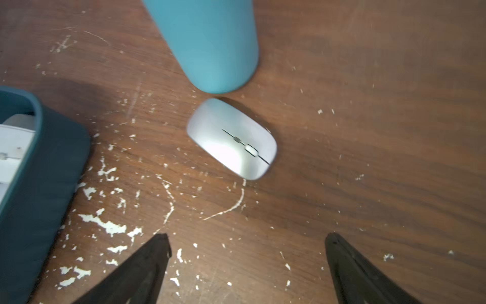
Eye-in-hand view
[INFO] the mouse seen at (x=231, y=138) long side (inches): 4.2
[INFO] straight-line distance the vase seen at (x=210, y=39) to the mouse seen at (x=231, y=138) (inches): 3.5
[INFO] the mouse seen at (x=231, y=138) grip opening (inches): 2.2
[INFO] the mouse seen at (x=231, y=138) distance from viewpoint (inches): 7.3
